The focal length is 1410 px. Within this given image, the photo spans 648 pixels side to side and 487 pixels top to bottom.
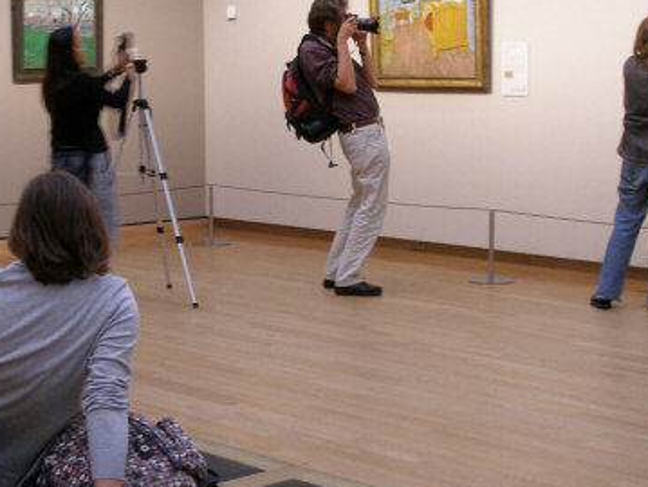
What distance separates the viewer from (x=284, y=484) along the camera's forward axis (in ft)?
13.1

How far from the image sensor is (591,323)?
9189 millimetres

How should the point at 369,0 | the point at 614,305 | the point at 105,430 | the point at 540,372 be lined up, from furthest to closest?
the point at 369,0
the point at 614,305
the point at 540,372
the point at 105,430

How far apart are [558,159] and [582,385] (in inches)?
163

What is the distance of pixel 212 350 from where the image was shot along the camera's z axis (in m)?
8.31

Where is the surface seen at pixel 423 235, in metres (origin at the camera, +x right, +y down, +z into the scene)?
(0.86, -0.07, 12.40)

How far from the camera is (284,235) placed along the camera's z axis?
1352 centimetres

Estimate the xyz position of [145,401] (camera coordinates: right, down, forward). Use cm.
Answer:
(-90, 80, 708)

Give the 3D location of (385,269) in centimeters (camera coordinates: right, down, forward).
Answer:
(50, 22, 1160)

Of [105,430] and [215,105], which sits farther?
[215,105]

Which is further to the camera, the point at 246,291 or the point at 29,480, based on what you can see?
the point at 246,291

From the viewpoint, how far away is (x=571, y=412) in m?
6.91

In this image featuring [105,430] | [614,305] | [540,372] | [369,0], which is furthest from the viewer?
[369,0]

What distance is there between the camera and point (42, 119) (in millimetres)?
12755

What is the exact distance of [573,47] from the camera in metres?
11.1

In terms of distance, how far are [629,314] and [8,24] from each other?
241 inches

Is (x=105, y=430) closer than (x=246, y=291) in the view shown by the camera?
Yes

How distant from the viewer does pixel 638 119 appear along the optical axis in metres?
9.53

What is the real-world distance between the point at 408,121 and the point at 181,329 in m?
4.10

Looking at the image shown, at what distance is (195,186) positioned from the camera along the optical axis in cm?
1386

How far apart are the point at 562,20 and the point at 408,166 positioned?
198 centimetres

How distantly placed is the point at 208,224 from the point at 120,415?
1065 centimetres

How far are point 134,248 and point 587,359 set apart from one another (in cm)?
585
